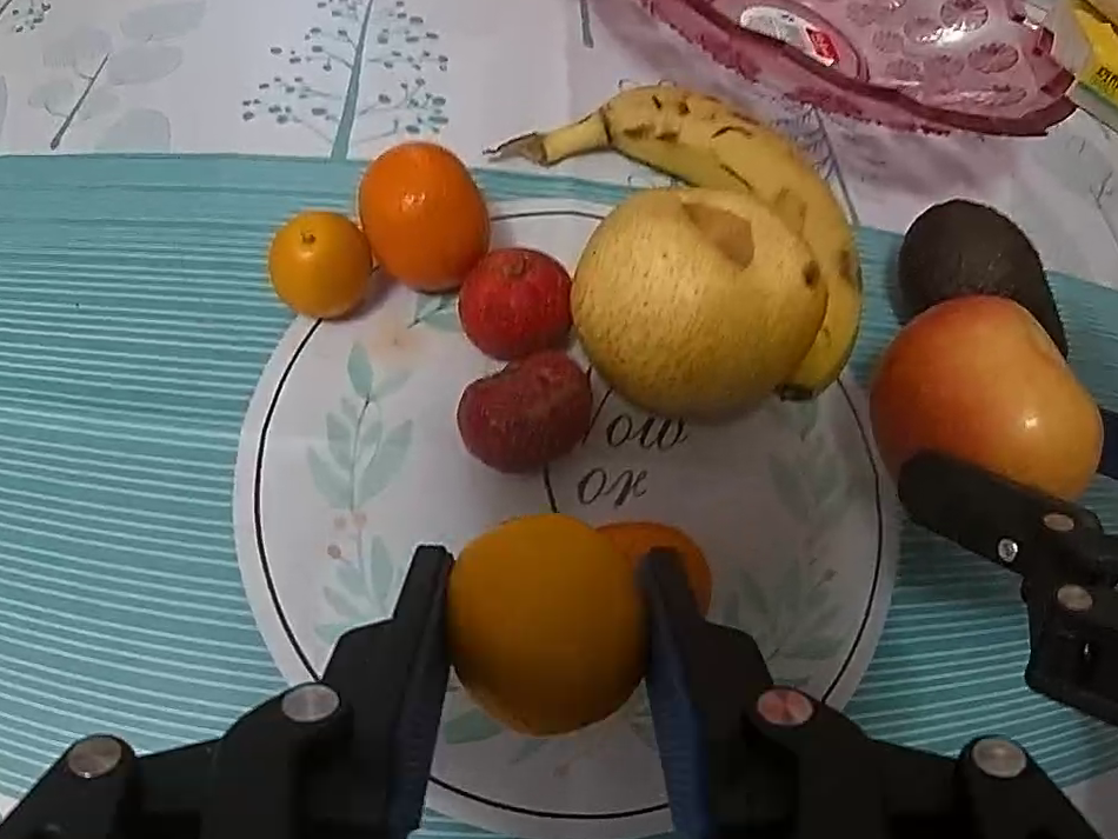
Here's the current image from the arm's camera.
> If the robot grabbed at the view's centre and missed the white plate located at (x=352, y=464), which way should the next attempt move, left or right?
left
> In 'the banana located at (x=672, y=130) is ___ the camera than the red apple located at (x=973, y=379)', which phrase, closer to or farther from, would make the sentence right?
farther from
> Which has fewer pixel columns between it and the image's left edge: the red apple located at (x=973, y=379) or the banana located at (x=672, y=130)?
the banana
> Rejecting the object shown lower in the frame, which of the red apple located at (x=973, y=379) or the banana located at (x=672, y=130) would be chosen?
the banana
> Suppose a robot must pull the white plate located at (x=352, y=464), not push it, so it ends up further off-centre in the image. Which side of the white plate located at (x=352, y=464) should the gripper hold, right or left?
left
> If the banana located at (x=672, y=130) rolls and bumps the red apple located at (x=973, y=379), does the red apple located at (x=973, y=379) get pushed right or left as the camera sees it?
right
